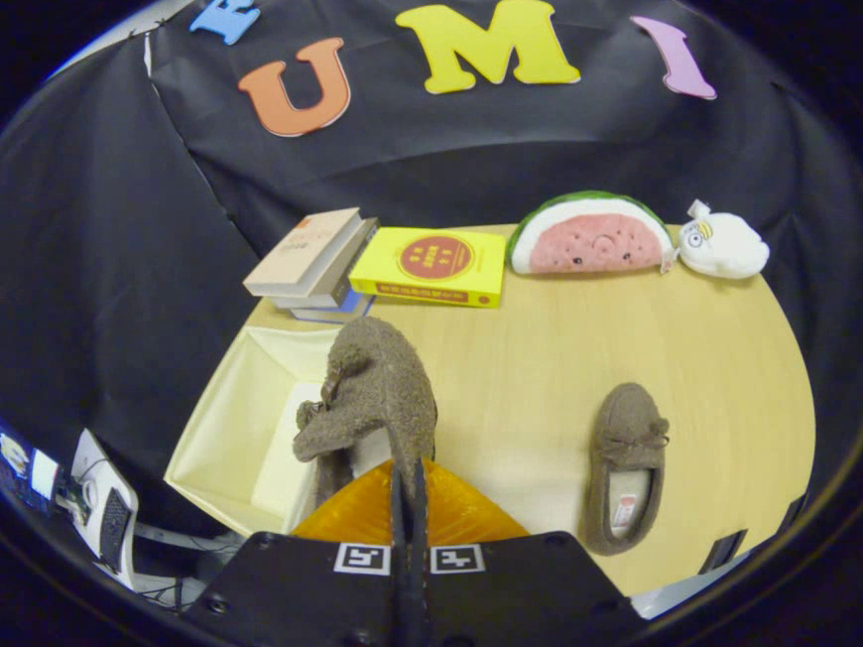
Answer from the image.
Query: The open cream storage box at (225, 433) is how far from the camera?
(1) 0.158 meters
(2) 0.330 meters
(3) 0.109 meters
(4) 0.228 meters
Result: (2)
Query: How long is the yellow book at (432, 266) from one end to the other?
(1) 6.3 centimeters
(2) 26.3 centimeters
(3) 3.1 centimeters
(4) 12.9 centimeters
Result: (2)
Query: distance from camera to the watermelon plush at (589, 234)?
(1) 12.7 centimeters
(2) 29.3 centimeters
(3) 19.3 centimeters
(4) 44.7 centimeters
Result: (4)
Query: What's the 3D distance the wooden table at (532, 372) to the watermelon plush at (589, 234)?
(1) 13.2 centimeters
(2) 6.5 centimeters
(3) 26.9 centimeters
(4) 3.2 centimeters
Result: (3)
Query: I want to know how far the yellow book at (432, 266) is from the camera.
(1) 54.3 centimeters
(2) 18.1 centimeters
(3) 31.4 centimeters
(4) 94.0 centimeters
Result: (1)
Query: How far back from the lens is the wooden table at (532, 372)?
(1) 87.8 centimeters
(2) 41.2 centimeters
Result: (2)
